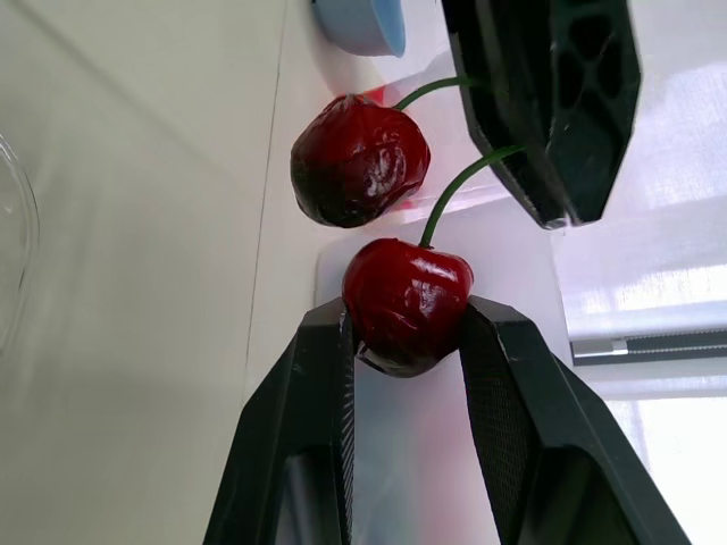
[request] Compare the depth of the surface at (118, 191) and the surface at (709, 312); which is closer to the camera?
[reply] The surface at (118, 191) is nearer the lens.
[request] what is distance between the surface at (533, 392) and the surface at (73, 90)
[m]
[reply] Around 0.274 m, point to point.
[request] Where along the depth axis is the surface at (700, 94), counting from the camera? [m]
[reply] 0.699 m or so.
[request] Along the viewing direction, how far away is the surface at (73, 90)? [m]
[reply] Depth: 0.235 m.
[request] Estimate the camera's range to the surface at (533, 392). [m]
[reply] It's 0.063 m away.
[request] Nearer to camera: the surface at (715, 375), or the surface at (136, 102)?
[reply] The surface at (136, 102).
